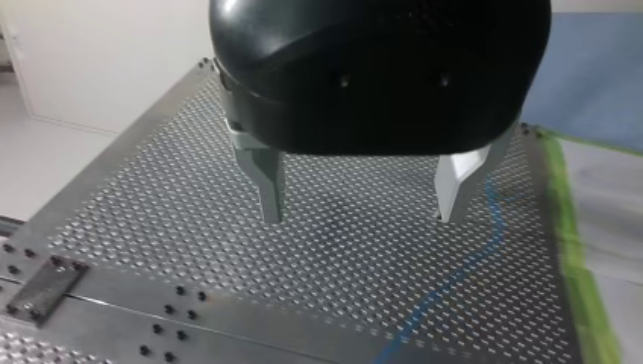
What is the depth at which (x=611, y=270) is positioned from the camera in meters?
0.74

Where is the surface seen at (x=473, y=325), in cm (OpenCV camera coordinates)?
(19.7, 17.2, 61.8)

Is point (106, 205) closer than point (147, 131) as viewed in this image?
Yes

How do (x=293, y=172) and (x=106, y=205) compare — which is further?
(x=293, y=172)

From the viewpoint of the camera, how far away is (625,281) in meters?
0.72

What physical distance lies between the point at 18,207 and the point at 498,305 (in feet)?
5.38

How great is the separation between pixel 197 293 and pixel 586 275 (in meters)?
0.58

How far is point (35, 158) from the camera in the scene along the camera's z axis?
182.8cm

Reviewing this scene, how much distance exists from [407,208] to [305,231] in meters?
0.19

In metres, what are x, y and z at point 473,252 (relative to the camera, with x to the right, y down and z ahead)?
(0.231, 0.088, 0.724)

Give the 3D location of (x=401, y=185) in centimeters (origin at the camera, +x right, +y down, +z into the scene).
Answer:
(13.5, -1.9, 83.5)

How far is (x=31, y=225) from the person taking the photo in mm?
654

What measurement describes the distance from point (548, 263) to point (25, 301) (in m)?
0.73

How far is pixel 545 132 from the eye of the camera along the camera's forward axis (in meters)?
1.05

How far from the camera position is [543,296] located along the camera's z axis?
0.67 metres

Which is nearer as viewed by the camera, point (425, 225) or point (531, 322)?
point (531, 322)

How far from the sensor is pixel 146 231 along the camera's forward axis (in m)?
0.67

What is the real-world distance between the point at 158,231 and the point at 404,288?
36.6cm

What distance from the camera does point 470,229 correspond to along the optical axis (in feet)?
2.51

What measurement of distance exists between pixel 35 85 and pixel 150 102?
501mm

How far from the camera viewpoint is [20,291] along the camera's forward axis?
562 mm

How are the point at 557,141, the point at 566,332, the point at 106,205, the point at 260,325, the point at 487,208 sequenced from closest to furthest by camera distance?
the point at 260,325, the point at 566,332, the point at 106,205, the point at 487,208, the point at 557,141

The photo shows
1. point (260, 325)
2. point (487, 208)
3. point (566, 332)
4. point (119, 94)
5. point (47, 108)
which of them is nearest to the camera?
point (260, 325)
